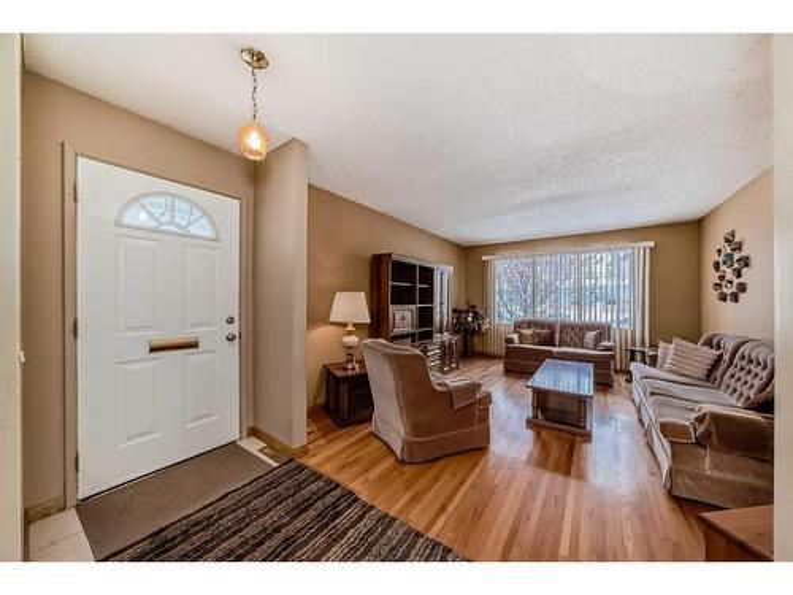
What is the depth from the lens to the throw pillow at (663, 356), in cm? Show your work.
Opposite edges: (665, 341), (659, 368)
Actual size across the view ~ 32.0 cm
Apparent size = sqrt((665 - 659)**2 + (368 - 341)**2) = 28 px
Focal length ~ 290 px
Distance from the camera = focal length * actual size / apparent size = 290 * 32.0 / 28 = 331.4 cm
